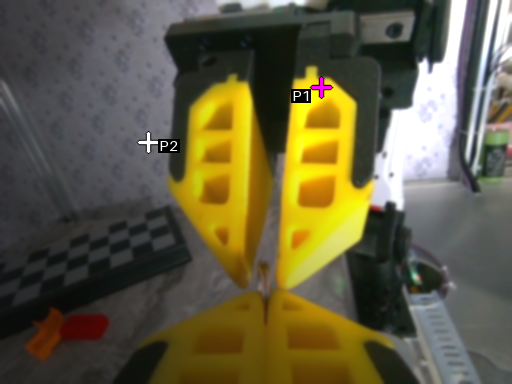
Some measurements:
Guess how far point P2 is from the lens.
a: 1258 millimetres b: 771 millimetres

b

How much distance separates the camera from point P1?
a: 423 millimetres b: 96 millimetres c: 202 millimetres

b

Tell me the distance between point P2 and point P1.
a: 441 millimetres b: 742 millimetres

b

